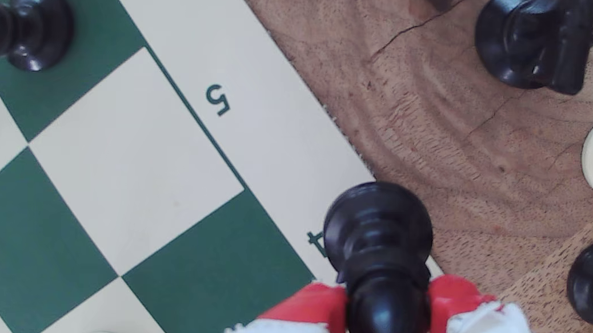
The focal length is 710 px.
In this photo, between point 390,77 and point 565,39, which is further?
point 390,77

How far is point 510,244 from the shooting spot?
0.149 m

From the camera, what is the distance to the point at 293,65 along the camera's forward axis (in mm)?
146

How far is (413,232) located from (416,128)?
0.029 metres

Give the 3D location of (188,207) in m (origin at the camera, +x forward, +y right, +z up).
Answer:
(0.152, -0.023, -0.009)

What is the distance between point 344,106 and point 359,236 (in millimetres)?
35

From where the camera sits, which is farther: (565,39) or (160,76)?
(160,76)

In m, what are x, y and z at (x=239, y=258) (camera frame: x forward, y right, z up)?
(0.153, -0.013, -0.020)

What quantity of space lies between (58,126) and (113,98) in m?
0.015

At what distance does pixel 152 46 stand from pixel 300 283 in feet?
0.199

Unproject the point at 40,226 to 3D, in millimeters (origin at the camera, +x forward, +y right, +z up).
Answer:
(155, -61, -14)

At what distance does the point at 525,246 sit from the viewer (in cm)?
14.9

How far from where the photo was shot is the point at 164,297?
0.155 metres

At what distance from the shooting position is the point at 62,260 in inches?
6.14

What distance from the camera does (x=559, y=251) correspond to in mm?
149

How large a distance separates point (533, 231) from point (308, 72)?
6.0 cm

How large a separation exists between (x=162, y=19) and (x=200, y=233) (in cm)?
4.7

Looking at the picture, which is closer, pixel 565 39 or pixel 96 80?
pixel 565 39

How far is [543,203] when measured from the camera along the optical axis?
147 millimetres

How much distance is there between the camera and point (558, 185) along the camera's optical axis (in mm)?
146

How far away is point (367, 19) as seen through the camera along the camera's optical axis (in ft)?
0.471
